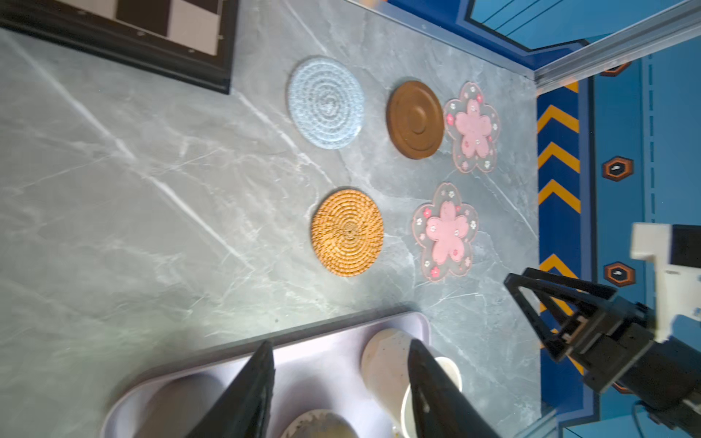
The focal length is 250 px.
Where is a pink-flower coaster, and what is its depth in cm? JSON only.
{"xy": [444, 221], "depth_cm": 41.0}
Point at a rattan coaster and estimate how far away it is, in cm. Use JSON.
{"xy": [347, 224], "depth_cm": 32.4}
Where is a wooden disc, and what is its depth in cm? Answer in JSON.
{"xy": [414, 111], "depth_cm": 37.6}
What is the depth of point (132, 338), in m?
0.23
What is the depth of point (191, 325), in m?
0.25
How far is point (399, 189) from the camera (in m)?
0.37
